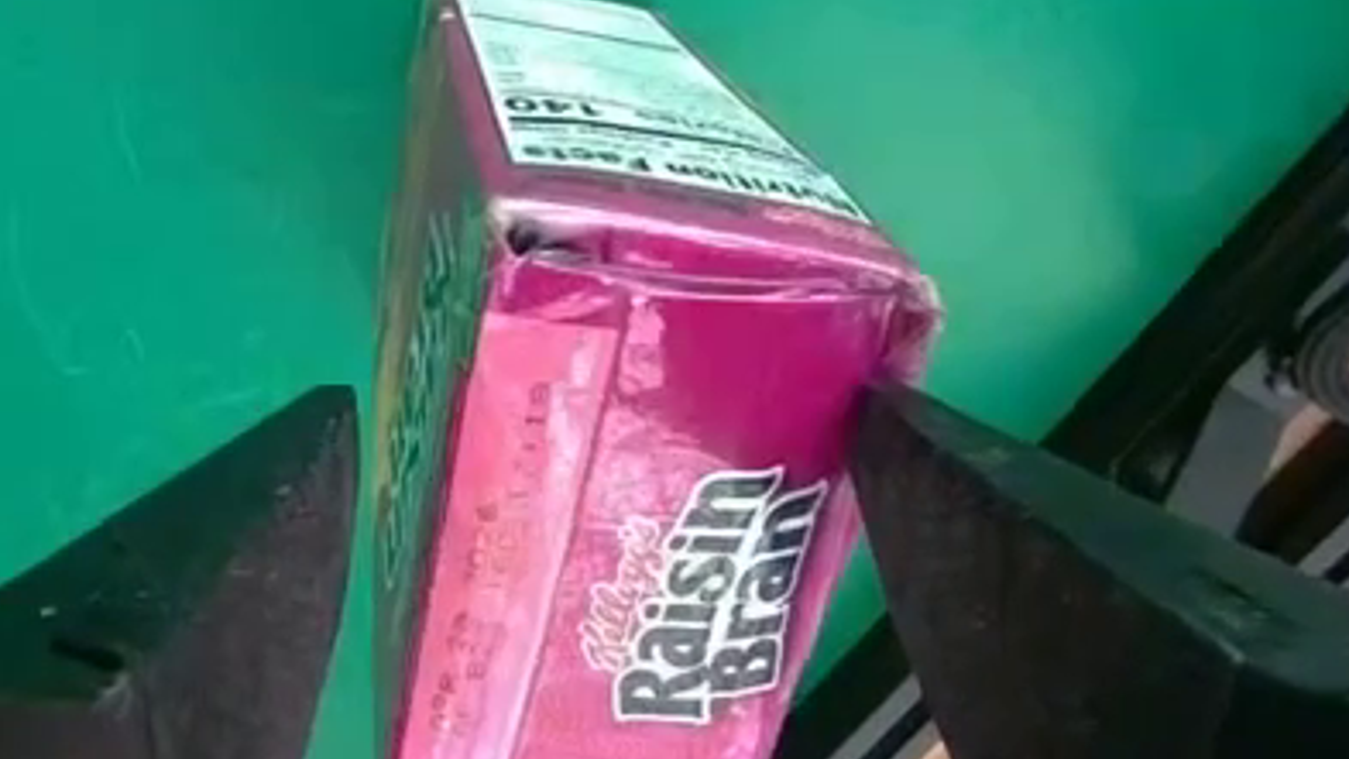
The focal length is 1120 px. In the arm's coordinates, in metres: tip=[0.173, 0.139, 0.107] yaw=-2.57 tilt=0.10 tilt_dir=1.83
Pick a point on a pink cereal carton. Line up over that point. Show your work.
Pink cereal carton: pixel (623, 417)
Going straight down, the gripper lands at: (634, 447)
Error right in the picture ≈ -0.001 m
Error up in the picture ≈ 0.008 m
Picture right, in the arm's axes = (cos(yaw), sin(yaw)) = (cos(-2.57), sin(-2.57)) = (-0.841, -0.541)
Picture up, in the arm's axes = (-sin(yaw), cos(yaw)) = (0.541, -0.841)
Move = error right × picture right + error up × picture up = -0.001 × (-0.841, -0.541) + 0.008 × (0.541, -0.841) = (0.005, -0.006) m
Goal = tip + move = (0.173, 0.139) + (0.005, -0.006) = (0.178, 0.133) m
Length of the move = √(0.005² + (-0.006)²) = 0.008 m
Lined up before moving (within 0.02 m)? 0.008 < 0.02, so yes
